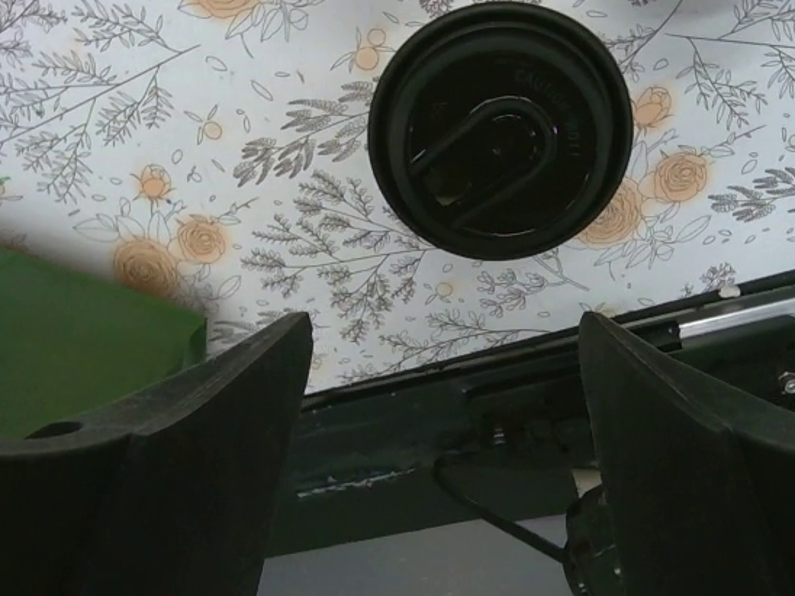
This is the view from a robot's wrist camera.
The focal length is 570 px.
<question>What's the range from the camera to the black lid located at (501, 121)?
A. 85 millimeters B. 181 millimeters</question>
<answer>B</answer>
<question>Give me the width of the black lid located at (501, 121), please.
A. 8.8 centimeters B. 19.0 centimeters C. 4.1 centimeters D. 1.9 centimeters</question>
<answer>A</answer>
